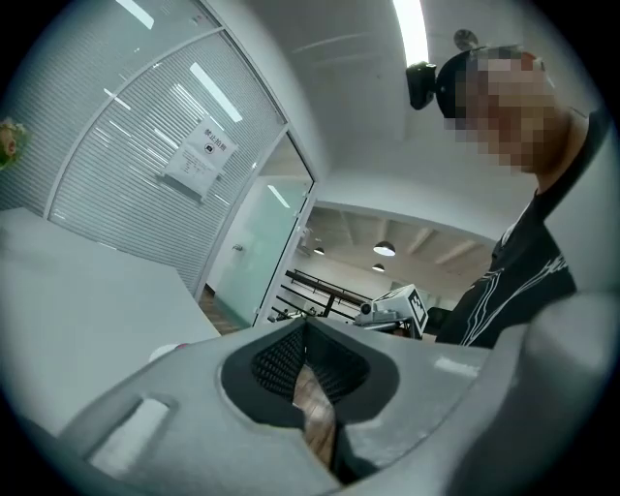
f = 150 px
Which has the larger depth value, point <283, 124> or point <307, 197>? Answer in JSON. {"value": "point <307, 197>"}
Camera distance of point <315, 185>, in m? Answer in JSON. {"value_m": 2.08}
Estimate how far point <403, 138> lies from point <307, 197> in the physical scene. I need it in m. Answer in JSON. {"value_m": 1.92}
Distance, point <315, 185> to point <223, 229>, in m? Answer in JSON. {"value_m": 1.50}
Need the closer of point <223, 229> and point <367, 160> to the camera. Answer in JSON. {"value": "point <223, 229>"}
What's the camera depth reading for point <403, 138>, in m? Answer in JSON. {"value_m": 1.84}
